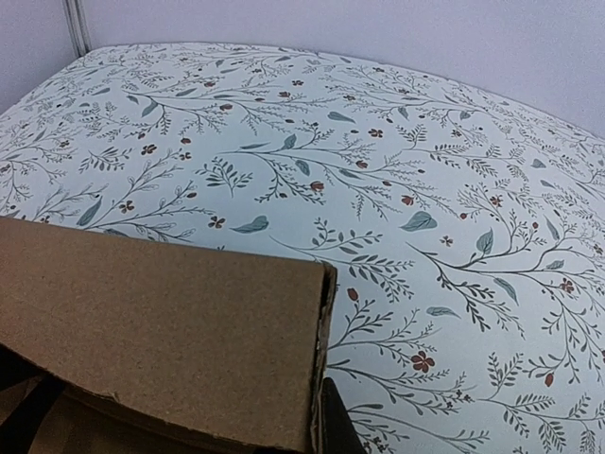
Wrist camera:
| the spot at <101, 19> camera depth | 50 centimetres. |
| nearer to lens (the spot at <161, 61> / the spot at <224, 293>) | The spot at <224, 293>. |
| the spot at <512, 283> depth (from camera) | 21 centimetres. |
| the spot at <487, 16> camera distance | 37 centimetres. |
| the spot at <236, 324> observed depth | 7 centimetres. |
